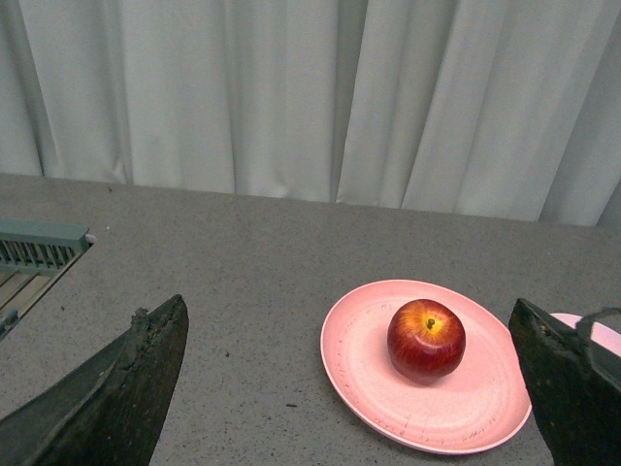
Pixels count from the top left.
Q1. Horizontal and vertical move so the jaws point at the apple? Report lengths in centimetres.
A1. right: 10.5 cm and down: 21.1 cm

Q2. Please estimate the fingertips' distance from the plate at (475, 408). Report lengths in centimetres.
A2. 36.6 cm

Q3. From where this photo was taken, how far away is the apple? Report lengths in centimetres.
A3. 38.4 cm

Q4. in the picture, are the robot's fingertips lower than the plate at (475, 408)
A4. no

